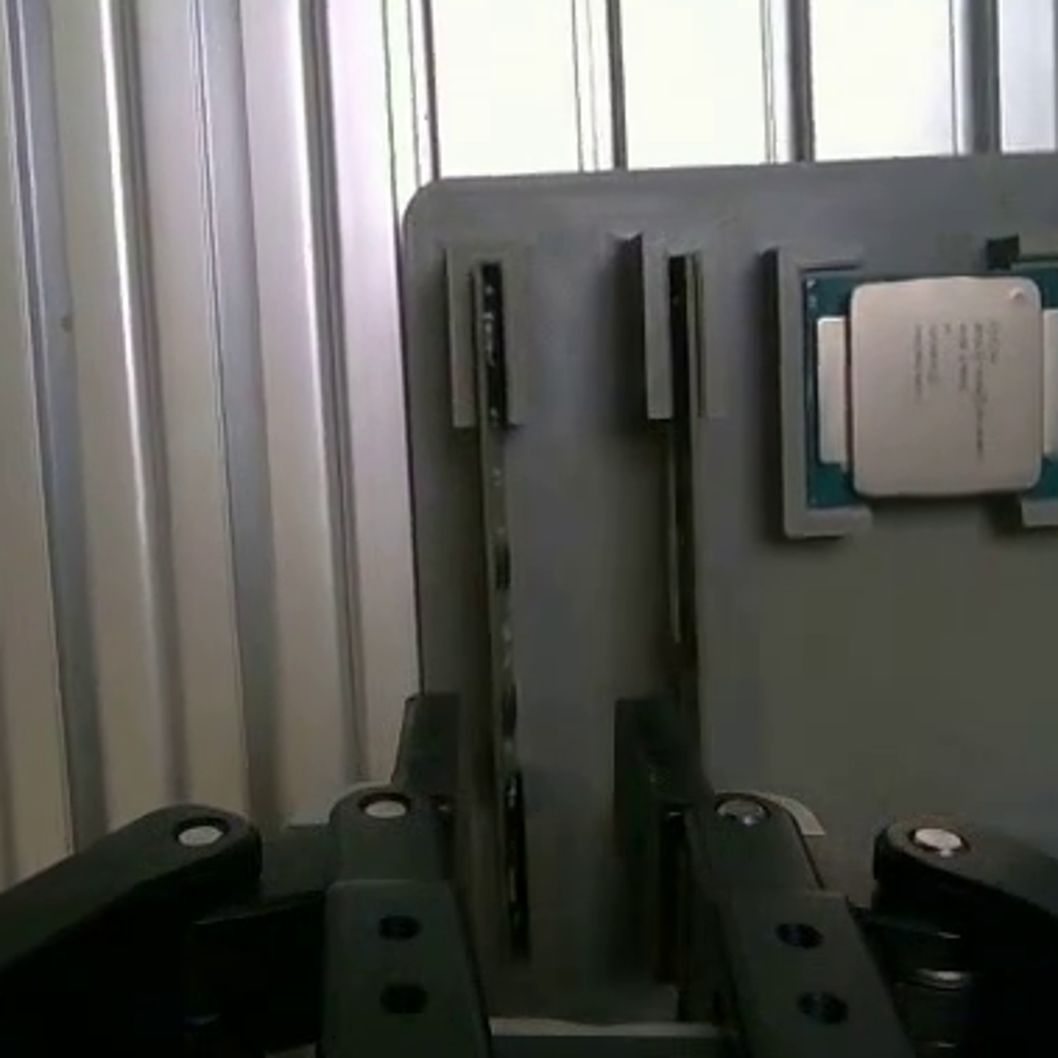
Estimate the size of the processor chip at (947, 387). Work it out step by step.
Actual size ≈ 4.2 cm
Endpoints: (947, 277), (947, 495)
Apparent size = 495 − 277 = 218 px
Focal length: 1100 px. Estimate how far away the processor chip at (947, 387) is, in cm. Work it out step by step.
Depth = focal length × actual size ÷ apparent size = 1100 × 4.2 ÷ 218 = 21.2 cm
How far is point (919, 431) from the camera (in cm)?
21.3
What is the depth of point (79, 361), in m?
0.24
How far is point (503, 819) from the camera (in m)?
0.22
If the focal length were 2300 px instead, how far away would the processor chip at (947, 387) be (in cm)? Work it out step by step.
Depth = focal length × actual size ÷ apparent size = 2300 × 4.2 ÷ 218 = 44.3 cm
